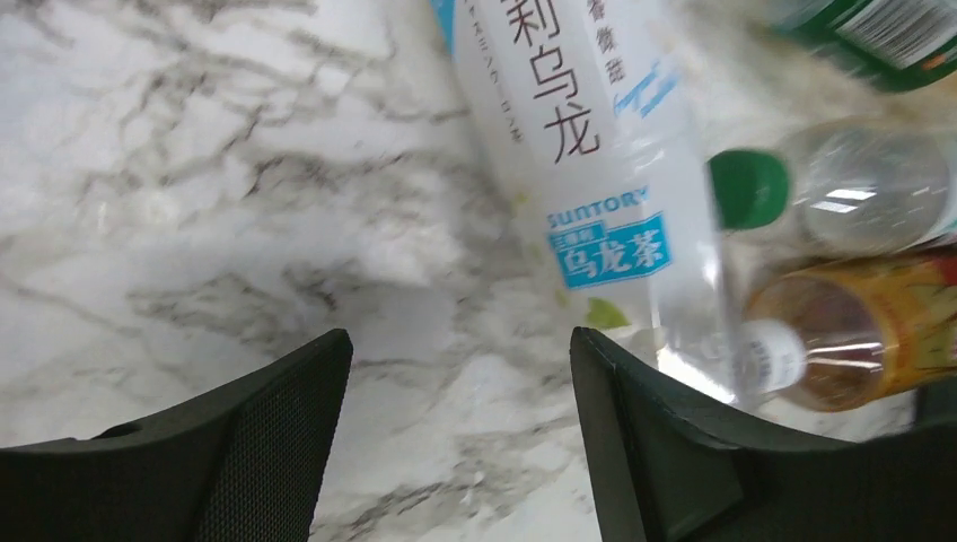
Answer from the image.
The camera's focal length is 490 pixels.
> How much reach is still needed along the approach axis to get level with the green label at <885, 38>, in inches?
3.7 inches
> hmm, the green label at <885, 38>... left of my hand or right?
right
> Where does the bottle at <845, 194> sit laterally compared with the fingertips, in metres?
0.169 metres right
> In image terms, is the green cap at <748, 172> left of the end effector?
nope
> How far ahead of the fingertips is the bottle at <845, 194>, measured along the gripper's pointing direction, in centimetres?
8.3 centimetres
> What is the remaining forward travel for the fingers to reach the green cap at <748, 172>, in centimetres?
6.3 centimetres
